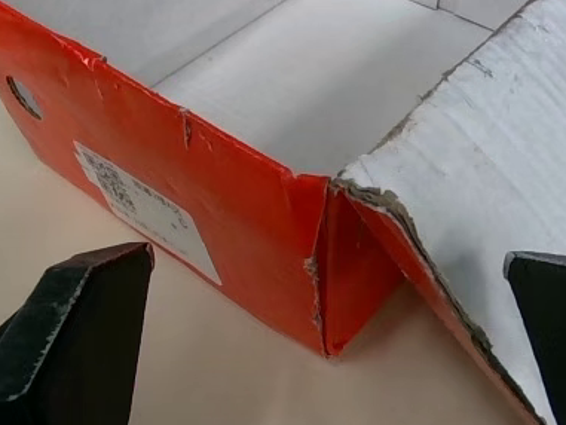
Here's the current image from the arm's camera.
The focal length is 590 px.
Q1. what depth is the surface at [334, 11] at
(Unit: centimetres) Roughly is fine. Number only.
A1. 30

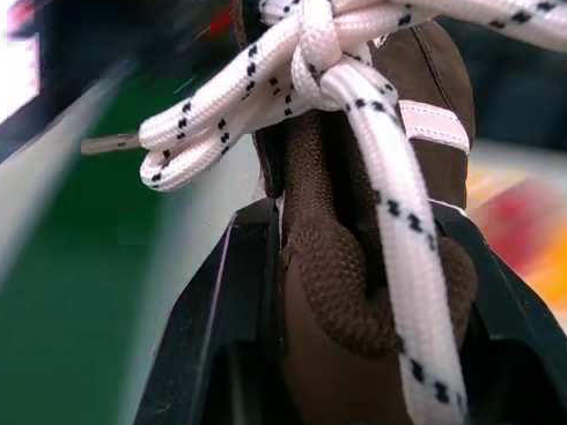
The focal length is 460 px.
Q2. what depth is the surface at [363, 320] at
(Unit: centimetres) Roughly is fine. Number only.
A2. 6

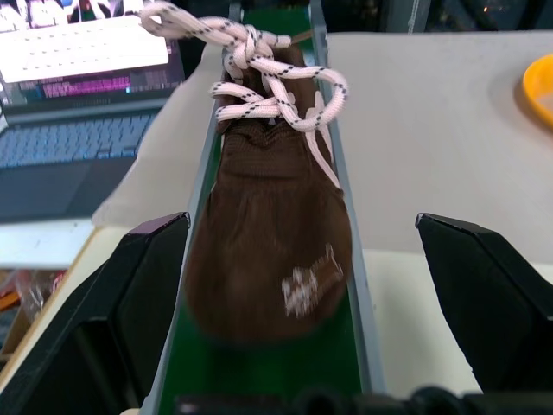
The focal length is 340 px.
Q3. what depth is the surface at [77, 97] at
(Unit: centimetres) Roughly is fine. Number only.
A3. 53

